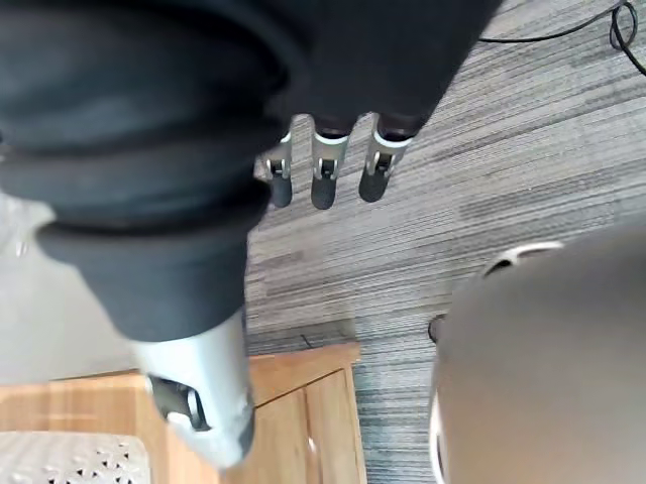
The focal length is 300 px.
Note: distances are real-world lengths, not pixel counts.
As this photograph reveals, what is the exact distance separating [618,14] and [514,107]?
236 mm

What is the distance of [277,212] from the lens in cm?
78.9

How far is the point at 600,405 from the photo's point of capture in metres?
0.078

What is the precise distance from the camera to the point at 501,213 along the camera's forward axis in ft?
1.843

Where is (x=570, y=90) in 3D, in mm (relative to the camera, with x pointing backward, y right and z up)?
(-542, 464, 294)

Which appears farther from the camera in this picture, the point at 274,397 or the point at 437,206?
the point at 437,206

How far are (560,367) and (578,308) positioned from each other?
0.018 m

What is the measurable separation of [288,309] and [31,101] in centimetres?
71.0

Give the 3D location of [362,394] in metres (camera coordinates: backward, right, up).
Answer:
(-0.620, 0.100, -0.288)

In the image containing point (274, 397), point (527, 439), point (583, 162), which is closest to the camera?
point (527, 439)

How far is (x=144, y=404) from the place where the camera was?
0.255 m

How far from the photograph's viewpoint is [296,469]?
339 millimetres

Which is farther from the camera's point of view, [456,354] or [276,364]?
[276,364]

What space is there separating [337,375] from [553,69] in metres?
0.679

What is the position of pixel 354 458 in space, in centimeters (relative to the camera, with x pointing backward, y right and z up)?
(-48.4, 6.5, -32.7)

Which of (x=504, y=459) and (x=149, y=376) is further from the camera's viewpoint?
(x=504, y=459)

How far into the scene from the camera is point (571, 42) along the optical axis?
55.3 centimetres

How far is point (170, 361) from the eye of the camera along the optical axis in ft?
0.203

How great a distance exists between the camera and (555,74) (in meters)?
0.557

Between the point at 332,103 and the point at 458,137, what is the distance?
0.652 meters

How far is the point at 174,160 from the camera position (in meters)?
0.042

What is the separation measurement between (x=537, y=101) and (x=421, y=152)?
8.55 inches

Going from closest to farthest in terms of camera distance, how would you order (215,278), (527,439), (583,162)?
(215,278) → (527,439) → (583,162)
